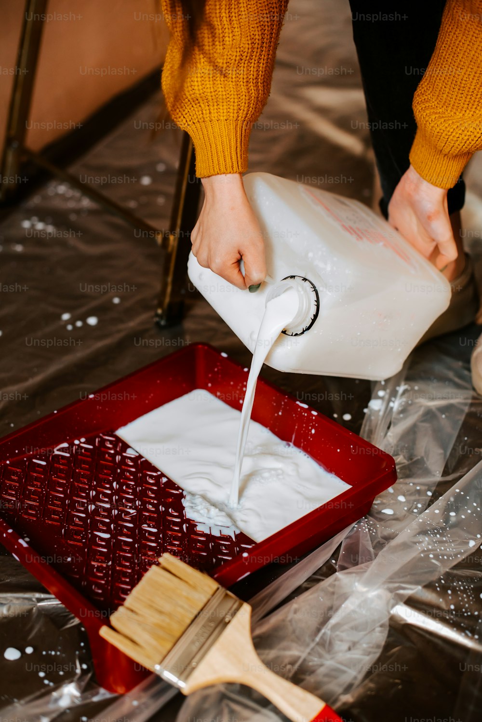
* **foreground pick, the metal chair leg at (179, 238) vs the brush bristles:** The brush bristles
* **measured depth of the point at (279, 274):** 979 millimetres
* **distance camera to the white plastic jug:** 961 millimetres
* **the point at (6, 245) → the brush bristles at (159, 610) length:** 751 millimetres
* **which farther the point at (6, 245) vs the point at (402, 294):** The point at (6, 245)
